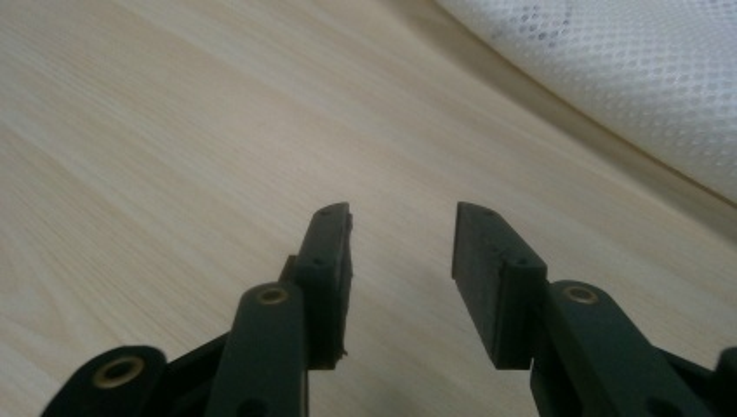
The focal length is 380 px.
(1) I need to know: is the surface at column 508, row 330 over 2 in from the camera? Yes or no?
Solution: Yes
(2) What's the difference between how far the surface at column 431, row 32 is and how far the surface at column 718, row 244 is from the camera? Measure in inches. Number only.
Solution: 1.5
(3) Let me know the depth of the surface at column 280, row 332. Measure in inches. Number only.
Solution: 2.4
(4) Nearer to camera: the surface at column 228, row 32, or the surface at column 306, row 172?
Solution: surface at column 306, row 172
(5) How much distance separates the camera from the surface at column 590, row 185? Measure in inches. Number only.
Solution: 6.4
